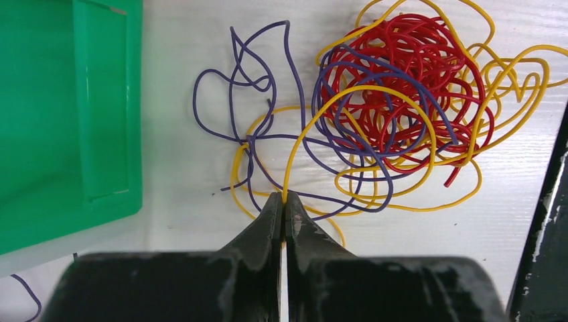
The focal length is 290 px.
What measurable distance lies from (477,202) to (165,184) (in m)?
0.231

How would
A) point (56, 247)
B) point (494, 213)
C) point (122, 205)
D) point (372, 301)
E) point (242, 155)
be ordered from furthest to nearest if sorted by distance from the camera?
point (494, 213), point (242, 155), point (122, 205), point (56, 247), point (372, 301)

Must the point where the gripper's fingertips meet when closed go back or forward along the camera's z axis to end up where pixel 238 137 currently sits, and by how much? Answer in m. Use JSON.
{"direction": "forward", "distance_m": 0.039}

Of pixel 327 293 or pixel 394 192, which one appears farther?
pixel 394 192

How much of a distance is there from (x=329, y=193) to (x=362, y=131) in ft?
0.219

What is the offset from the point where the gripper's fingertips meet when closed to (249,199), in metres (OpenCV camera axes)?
(-0.025, 0.008, 0.054)

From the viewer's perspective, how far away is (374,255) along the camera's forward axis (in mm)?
225

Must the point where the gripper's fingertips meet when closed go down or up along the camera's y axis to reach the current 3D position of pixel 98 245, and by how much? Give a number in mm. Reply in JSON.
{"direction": "down", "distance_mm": 26}

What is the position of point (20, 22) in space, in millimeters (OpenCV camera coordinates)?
(-149, -77, 160)

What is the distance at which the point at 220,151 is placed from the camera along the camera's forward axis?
192 millimetres

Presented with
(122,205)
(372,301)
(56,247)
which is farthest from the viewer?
(122,205)

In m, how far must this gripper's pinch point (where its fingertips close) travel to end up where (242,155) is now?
0.058

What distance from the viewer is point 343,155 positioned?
0.650ft

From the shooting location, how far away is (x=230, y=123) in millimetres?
187

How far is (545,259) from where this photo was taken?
0.241 m

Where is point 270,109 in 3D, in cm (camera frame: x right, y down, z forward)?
(-1.1, -3.3, 18.6)

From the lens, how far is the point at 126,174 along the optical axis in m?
0.156

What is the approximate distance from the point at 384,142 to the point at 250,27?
4.09 inches

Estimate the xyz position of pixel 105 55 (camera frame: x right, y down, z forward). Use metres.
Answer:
(-0.086, -0.050, 0.134)

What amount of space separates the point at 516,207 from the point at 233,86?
23.5 cm

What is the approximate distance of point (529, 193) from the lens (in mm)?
224

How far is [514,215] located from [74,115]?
0.323 meters

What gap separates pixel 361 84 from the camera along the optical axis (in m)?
0.141

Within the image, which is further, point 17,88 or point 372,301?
point 17,88

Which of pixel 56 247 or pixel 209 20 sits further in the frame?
pixel 209 20

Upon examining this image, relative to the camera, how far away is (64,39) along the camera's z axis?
0.538 feet

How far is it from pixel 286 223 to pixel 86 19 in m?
0.123
